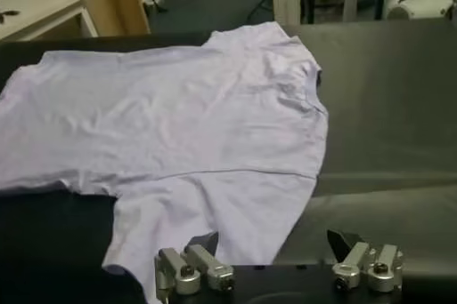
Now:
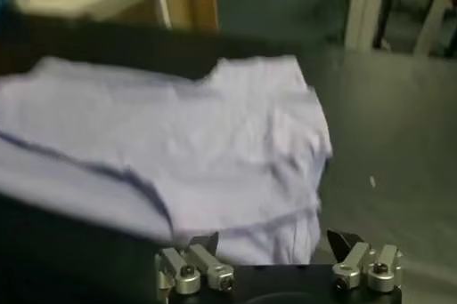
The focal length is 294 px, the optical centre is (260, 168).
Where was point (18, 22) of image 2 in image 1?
out of view
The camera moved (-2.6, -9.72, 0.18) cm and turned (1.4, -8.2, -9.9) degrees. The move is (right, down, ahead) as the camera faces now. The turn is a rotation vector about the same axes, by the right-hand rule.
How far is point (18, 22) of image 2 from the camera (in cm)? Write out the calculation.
Same point in image 1: out of view, so can't triangulate
Depth ≈ 92.5 cm
